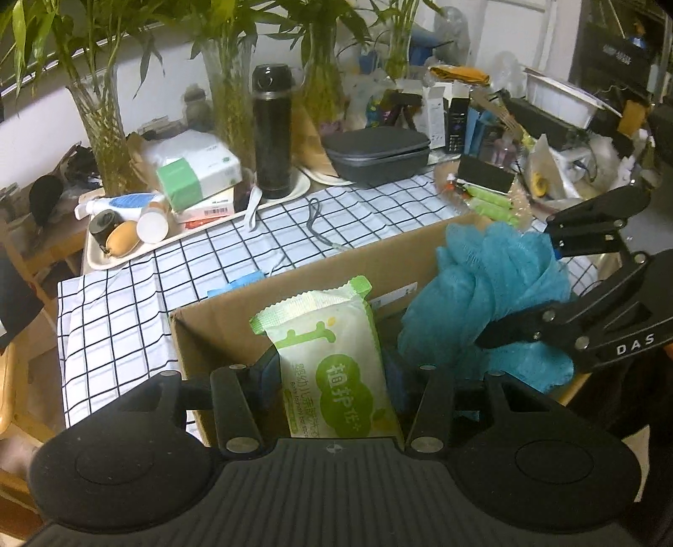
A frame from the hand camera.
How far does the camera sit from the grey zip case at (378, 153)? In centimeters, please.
53.2 cm, roughly.
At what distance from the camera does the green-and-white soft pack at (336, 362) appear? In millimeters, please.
140 mm or so.
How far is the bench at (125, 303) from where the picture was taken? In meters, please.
0.374 m.
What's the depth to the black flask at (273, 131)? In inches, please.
Roughly 18.3 in from the viewpoint.
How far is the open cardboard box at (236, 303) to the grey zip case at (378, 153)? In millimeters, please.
My estimate is 445 mm.
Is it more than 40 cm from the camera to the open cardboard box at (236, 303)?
no
